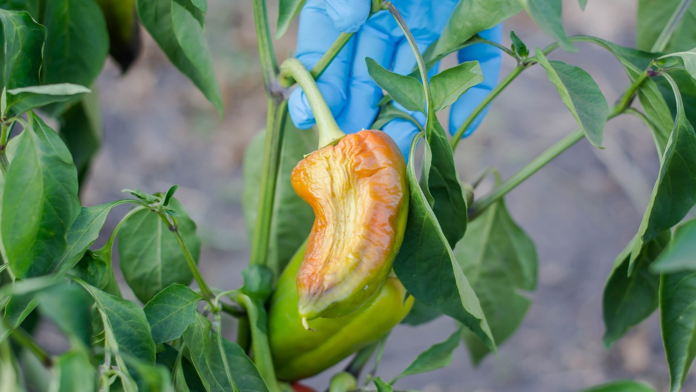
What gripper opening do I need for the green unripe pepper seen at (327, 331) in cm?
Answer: 6.7 cm
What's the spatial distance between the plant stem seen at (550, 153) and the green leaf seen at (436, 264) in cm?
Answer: 10.1 cm
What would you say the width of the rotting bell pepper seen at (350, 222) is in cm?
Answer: 5.0 cm
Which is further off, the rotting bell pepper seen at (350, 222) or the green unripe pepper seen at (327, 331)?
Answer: the green unripe pepper
